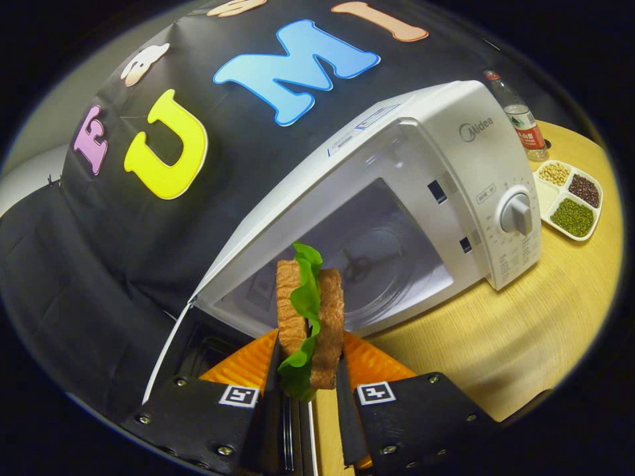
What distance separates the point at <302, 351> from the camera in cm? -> about 9.7 centimetres
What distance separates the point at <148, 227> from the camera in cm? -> about 54.7 centimetres
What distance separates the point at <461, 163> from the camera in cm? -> about 11.1 centimetres
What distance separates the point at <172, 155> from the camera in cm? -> about 44.7 centimetres
